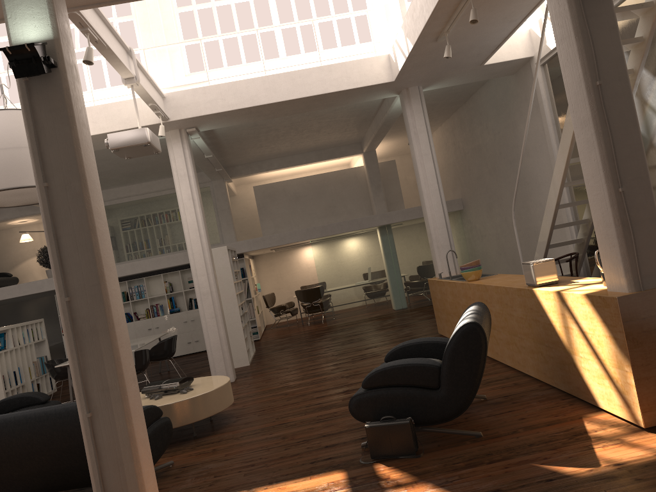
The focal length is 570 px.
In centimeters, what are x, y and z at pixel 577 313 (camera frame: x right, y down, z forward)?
(247, 67, 561)

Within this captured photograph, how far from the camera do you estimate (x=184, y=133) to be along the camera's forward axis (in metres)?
11.1

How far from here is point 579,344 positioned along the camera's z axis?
570 cm

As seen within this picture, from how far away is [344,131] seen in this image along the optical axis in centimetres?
1566

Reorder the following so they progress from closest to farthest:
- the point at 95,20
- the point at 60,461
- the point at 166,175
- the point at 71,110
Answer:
the point at 71,110 → the point at 60,461 → the point at 95,20 → the point at 166,175

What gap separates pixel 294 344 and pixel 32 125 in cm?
1051

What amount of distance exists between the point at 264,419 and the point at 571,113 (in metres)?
5.35

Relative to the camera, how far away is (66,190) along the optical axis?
15.3 ft

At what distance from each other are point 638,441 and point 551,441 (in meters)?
0.68

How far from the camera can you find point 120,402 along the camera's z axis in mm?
4620

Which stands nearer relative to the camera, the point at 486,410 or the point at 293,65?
the point at 486,410

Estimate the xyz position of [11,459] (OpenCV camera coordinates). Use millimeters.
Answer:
(-2933, 1976, 5271)

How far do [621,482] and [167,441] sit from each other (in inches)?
178

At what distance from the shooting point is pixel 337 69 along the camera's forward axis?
10.5 meters

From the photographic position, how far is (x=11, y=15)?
468 centimetres

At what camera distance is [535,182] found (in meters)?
11.9

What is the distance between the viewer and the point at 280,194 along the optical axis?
18.0m

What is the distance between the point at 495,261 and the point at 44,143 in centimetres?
1255

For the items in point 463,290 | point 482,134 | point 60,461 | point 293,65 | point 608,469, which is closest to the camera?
point 608,469

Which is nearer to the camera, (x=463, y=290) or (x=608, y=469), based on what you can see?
(x=608, y=469)

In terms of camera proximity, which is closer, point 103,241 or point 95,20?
point 103,241

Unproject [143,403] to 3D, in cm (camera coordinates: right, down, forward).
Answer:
(-244, 209, 754)

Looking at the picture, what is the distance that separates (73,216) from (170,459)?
3.49 m
